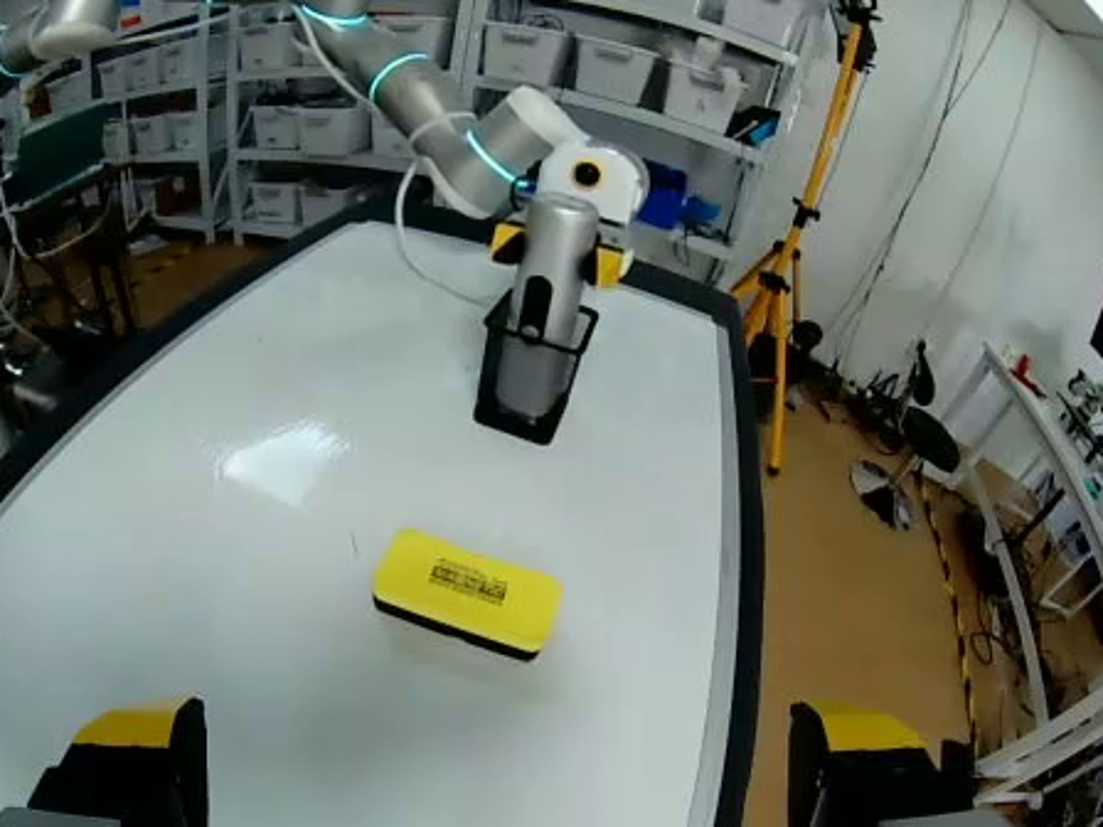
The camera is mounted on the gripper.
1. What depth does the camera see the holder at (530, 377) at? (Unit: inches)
Approximately 15.4 inches.
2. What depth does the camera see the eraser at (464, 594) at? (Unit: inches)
Approximately 11.8 inches.
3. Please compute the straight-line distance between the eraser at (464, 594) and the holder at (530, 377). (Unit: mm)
Approximately 178 millimeters.
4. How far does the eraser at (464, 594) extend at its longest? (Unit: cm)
Approximately 10.9 centimeters.
